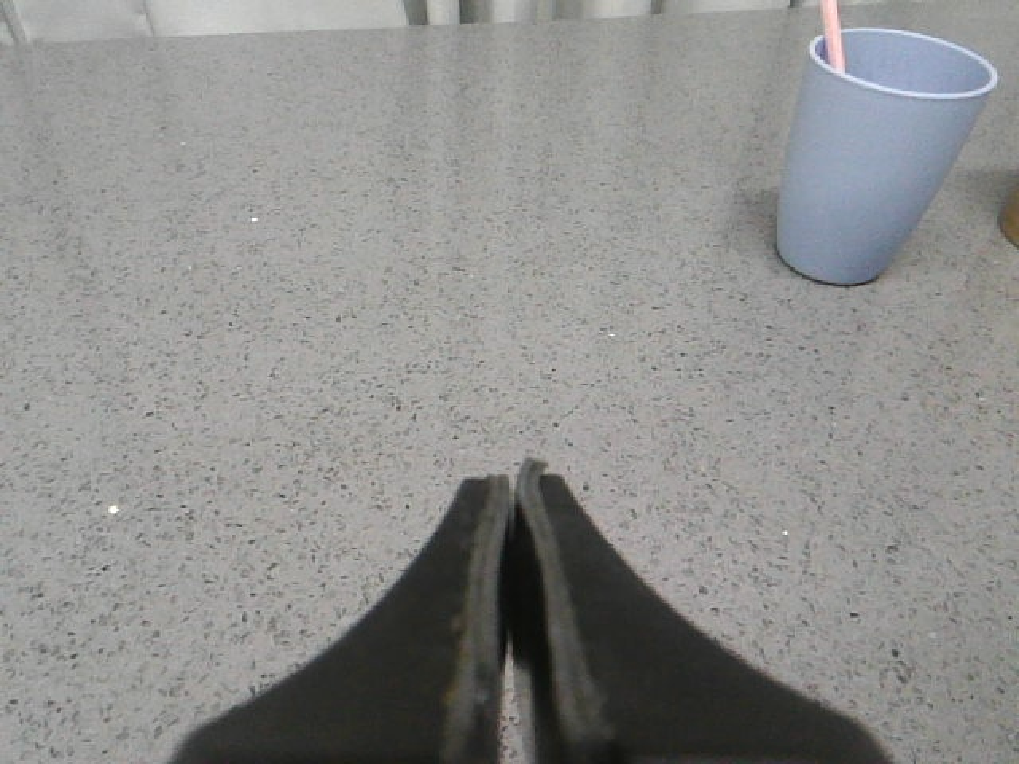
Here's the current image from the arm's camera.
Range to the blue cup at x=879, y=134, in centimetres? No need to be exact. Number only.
33

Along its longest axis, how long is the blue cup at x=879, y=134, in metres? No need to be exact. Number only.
0.12

